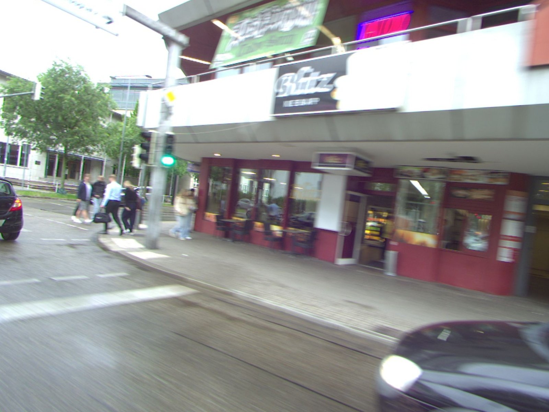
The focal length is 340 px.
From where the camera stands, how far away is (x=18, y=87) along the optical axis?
72.5 ft

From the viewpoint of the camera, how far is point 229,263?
827cm

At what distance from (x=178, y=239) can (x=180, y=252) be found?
8.86 ft

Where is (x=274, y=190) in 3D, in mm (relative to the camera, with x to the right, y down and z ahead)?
(43, -918, 20507)

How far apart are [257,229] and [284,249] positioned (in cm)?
135

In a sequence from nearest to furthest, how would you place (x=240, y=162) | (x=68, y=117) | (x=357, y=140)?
(x=357, y=140)
(x=240, y=162)
(x=68, y=117)

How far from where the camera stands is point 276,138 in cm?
811

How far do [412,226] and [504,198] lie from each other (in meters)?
2.52

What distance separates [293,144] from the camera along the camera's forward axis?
834 cm

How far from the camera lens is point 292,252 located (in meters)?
11.1

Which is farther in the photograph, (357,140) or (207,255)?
(207,255)

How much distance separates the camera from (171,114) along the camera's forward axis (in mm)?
9289

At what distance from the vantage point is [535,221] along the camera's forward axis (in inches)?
302

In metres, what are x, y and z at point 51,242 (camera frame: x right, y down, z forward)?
(-5.61, 0.90, 8.97)

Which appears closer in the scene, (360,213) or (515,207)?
(515,207)

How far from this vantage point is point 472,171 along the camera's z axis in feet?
26.3

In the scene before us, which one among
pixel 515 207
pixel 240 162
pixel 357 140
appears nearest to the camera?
pixel 357 140

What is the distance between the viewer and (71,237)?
402 inches

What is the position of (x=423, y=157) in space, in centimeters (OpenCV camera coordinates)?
(338, -105, 747)

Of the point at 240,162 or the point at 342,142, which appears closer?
the point at 342,142

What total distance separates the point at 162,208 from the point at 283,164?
4.21m

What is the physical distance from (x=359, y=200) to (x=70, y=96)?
2099 cm

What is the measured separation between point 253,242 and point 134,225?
158 inches
